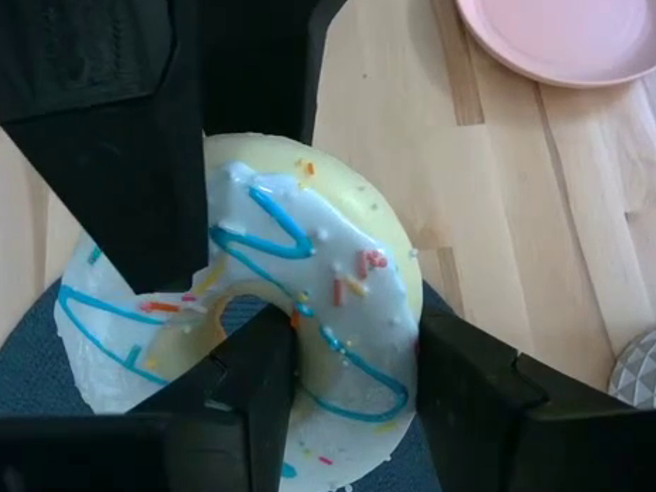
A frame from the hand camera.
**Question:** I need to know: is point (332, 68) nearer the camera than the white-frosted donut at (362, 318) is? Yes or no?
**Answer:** No

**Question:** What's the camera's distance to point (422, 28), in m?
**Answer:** Roughly 0.388 m

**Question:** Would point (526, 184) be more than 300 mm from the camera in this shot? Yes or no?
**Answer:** Yes

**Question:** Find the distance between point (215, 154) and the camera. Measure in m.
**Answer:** Roughly 0.083 m

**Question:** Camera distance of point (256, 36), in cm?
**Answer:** Roughly 10.7 cm

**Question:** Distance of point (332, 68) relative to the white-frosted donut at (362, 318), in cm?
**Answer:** Roughly 33.5 cm

